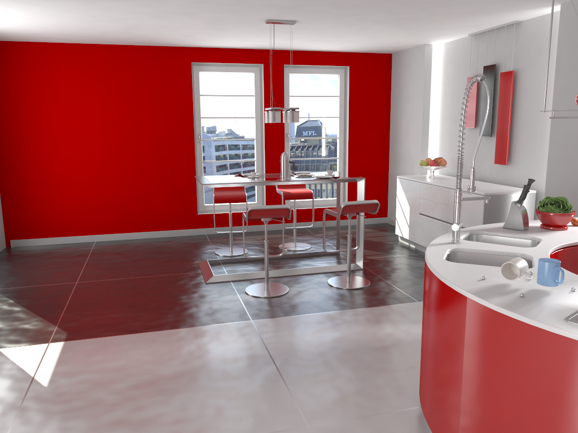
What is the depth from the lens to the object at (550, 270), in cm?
203.5
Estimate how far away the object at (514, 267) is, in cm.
211.4
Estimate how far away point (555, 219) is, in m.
3.169
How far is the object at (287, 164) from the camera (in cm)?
538.6
